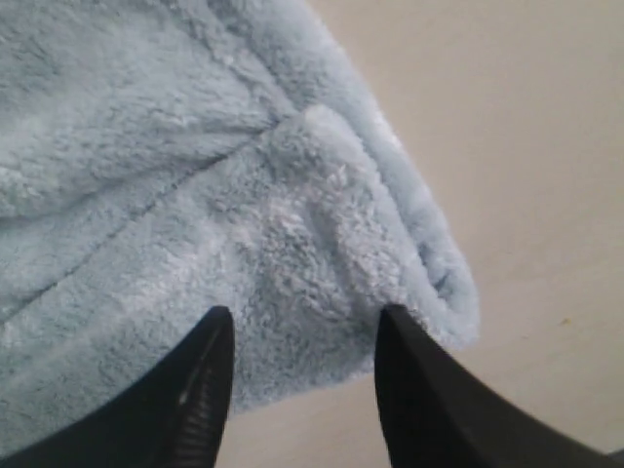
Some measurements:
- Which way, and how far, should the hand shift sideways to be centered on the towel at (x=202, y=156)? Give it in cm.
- Maybe 2.6 centimetres left.
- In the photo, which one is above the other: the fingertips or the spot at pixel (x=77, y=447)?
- The fingertips appear above the spot at pixel (x=77, y=447) in the photo.
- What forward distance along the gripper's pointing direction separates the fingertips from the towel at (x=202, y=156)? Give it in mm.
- 17 millimetres ahead.
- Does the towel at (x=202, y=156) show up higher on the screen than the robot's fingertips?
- Yes.
